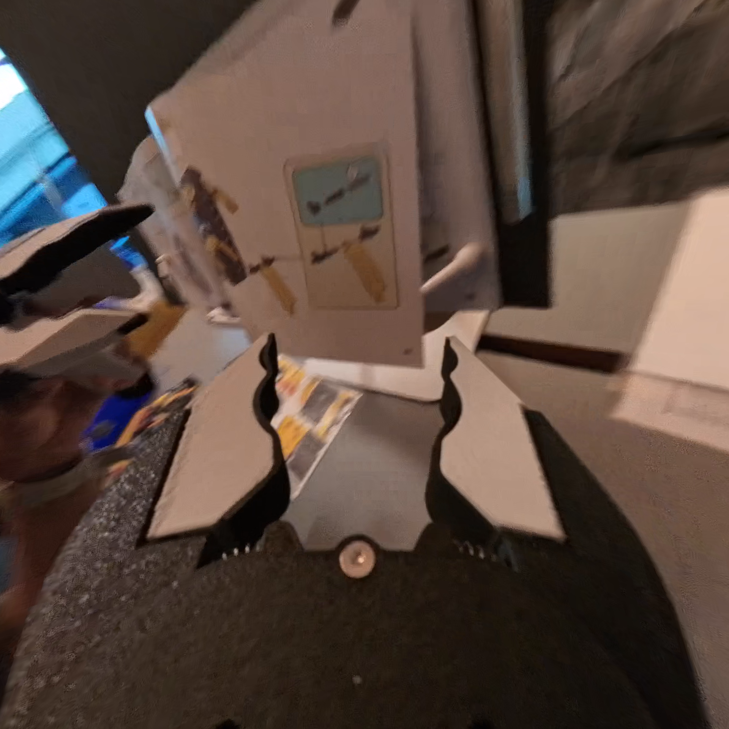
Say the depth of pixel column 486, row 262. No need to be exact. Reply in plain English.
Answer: From the viewpoint of this photo, pixel column 486, row 262 is 12 centimeters away.
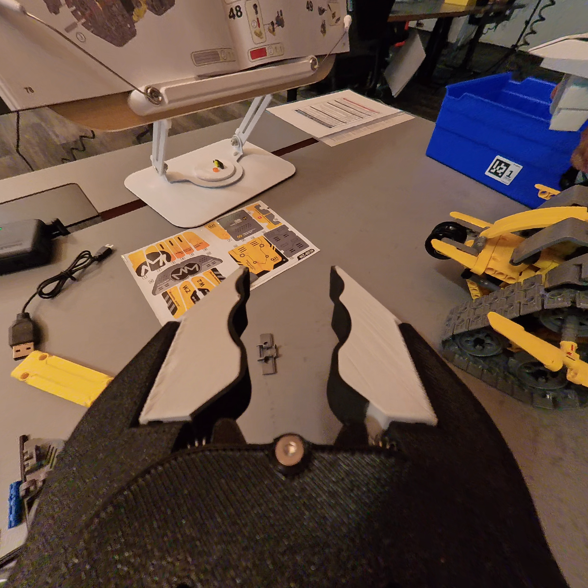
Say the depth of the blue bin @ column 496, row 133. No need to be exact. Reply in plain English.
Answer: From the viewpoint of this photo, the blue bin @ column 496, row 133 is 37 centimeters away.
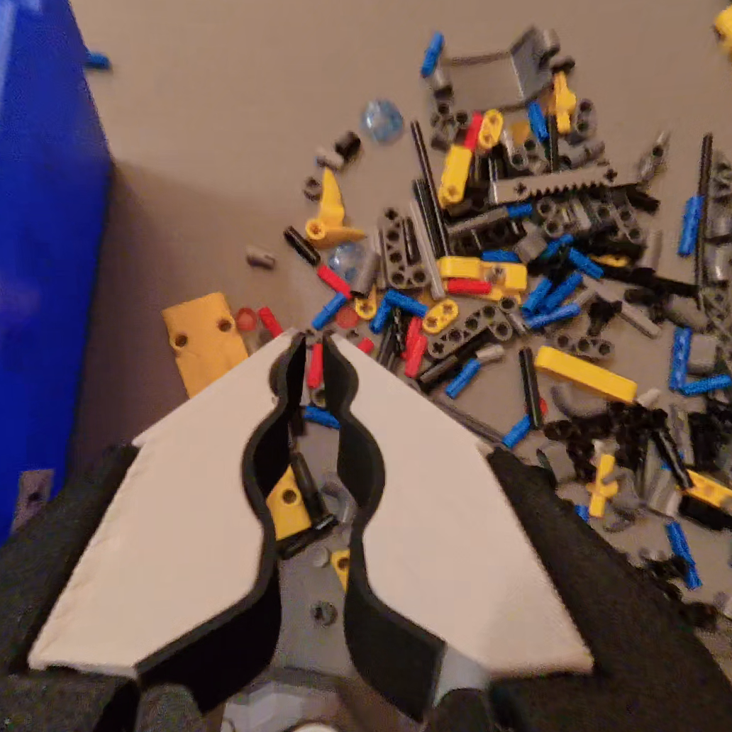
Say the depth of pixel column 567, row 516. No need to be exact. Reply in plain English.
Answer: From the viewpoint of this photo, pixel column 567, row 516 is 9 centimeters away.
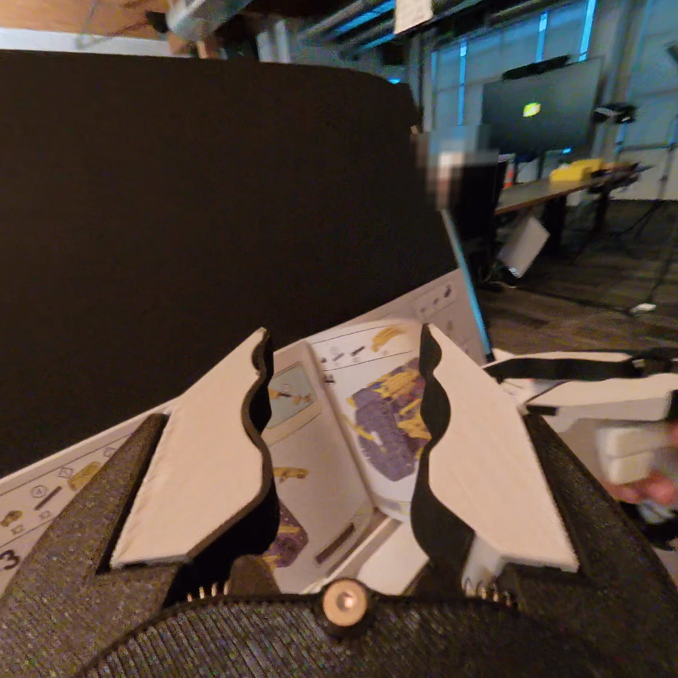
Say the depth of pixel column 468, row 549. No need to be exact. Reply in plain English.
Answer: From the viewpoint of this photo, pixel column 468, row 549 is 6 centimeters away.
